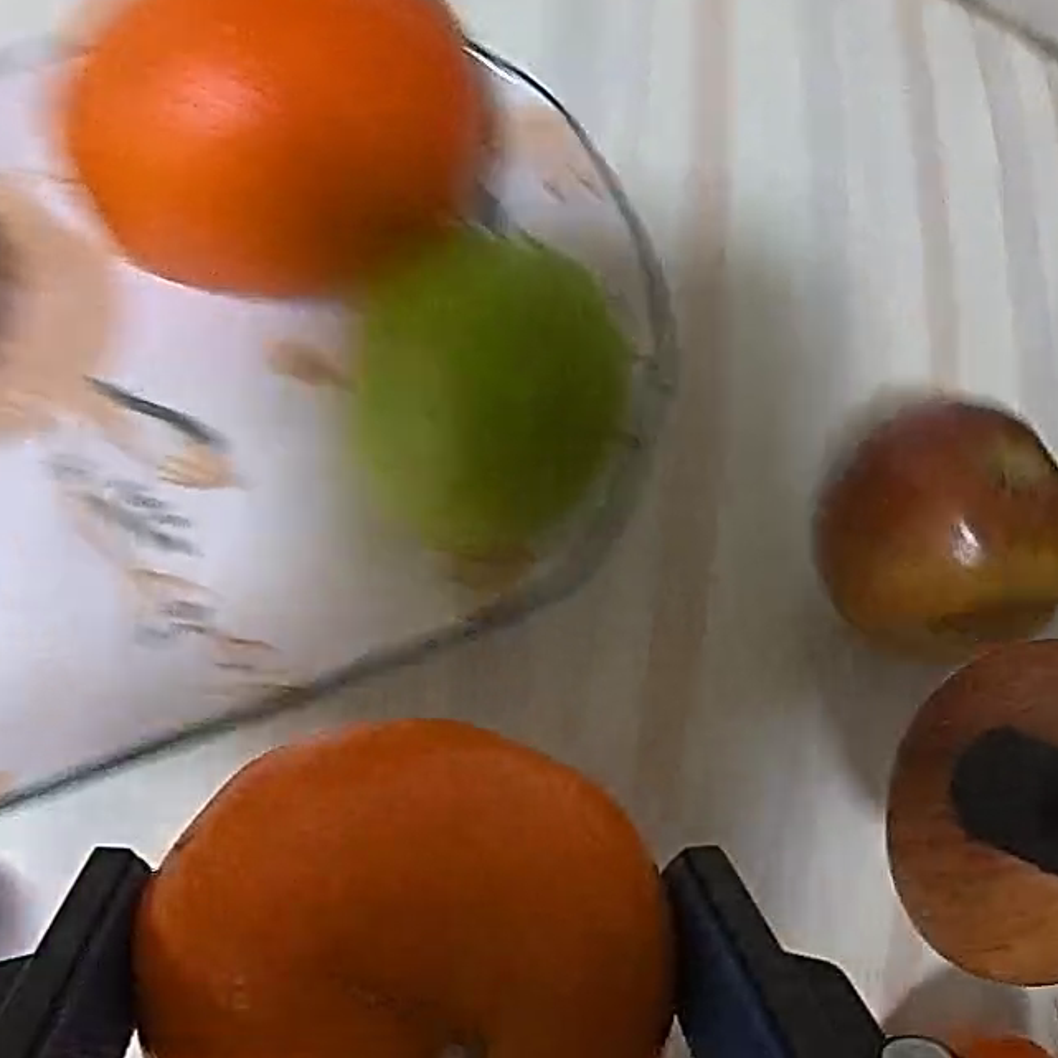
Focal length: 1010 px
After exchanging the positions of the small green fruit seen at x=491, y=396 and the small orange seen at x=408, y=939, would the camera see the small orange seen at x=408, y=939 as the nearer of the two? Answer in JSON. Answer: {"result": "no"}
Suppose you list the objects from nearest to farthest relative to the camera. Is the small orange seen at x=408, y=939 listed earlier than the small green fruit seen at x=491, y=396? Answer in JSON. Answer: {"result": "yes"}
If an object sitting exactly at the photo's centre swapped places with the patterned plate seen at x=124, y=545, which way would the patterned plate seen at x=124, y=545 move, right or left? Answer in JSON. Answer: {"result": "right"}
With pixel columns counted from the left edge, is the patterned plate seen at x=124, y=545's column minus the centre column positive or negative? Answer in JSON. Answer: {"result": "negative"}
